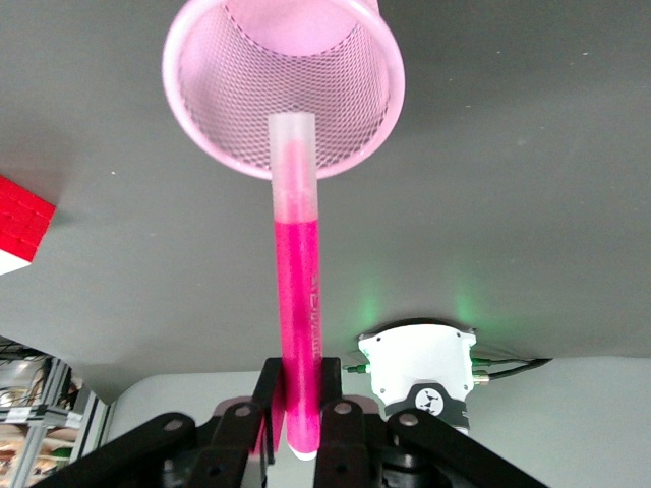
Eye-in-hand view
Q1. I'd like to know how much farther the point at 341,306 is than the marker at 296,275 from where the camera is. Use a full sentence.
A1. The point at 341,306 is more remote from the camera than the marker at 296,275 by 41.0 cm.

Q2. Where in the image can you see the cup?
A2. 204,101

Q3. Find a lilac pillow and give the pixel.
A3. This photo doesn't show any lilac pillow.

